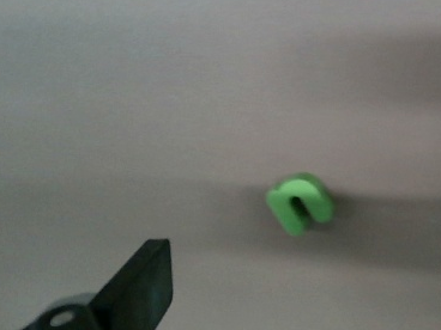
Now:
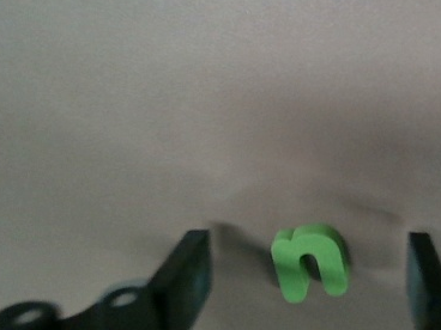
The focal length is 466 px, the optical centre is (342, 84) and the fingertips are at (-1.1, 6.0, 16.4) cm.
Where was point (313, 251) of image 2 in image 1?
[298, 195]
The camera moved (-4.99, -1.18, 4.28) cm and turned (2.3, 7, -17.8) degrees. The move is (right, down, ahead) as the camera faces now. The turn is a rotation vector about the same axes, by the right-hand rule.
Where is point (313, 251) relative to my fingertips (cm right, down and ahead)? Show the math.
In image 1: (298, 195)
Lens distortion: small
Without the rotation = (298, 195) rotated by (-2.3, -7, 17.8) degrees = (204, 189)
Parallax in x = 204 - 313 = -109 px
Pixels from centre = 204 - 342 = -138 px
Depth = (focal length * move right - pixels from centre * move ahead) / parallax = (466 * (-4.99) - (-138) * 4.28) / (-109) = (-2325.34 - (-590.64)) / (-109) = -1734.7 / (-109) = 15.9 cm
Right of the camera = (x - centre x) * depth / focal length = (313 - 342) * 15.9 / 466 = -1.0 cm
Down from the camera = (y - centre y) * depth / focal length = (251 - 84) * 15.9 / 466 = 5.7 cm
From the fingertips = (right, down, depth) - fingertips = (-1.0, 5.7, 15.9) - (-1.1, 6.0, 16.4) = (0.1, -0.3, -0.5) cm
Would the fingertips close on that exact spot? yes
